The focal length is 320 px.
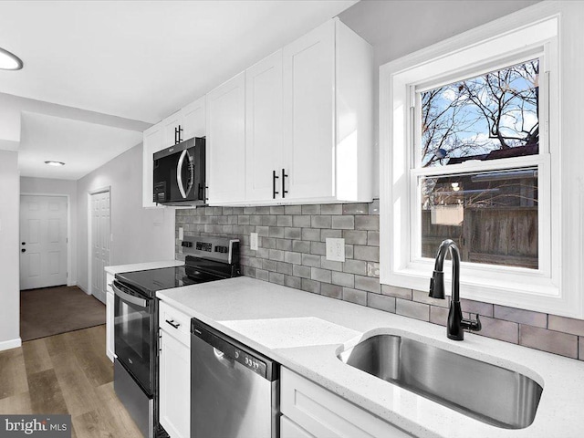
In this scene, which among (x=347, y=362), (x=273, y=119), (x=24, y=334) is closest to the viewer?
(x=347, y=362)

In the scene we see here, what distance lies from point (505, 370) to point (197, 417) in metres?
1.31

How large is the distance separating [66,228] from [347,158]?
688 centimetres

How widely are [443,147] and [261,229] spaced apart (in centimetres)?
127

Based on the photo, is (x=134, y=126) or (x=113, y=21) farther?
(x=134, y=126)

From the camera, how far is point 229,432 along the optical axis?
1299 mm

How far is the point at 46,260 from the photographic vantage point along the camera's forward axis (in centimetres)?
617

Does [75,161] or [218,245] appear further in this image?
[75,161]

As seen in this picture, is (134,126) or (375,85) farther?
(134,126)

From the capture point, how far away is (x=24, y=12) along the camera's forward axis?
5.24 ft

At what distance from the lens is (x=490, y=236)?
132 cm

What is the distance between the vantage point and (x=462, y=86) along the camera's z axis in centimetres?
143

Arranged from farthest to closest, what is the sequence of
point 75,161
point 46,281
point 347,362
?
point 46,281 > point 75,161 > point 347,362

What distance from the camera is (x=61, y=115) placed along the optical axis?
289 centimetres

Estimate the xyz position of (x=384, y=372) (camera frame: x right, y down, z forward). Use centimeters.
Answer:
(37, 62, 128)

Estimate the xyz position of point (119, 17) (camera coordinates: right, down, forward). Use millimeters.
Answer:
(-888, -1038, 1646)

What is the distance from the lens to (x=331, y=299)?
1.72 metres

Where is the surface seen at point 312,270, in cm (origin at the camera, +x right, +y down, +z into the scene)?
(12, 30, 188)

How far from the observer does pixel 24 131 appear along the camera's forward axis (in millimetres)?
3250

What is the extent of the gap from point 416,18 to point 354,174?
73cm

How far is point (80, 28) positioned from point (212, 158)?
0.96 metres

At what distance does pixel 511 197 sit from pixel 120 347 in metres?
2.53

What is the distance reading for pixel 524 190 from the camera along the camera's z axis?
1.23 meters
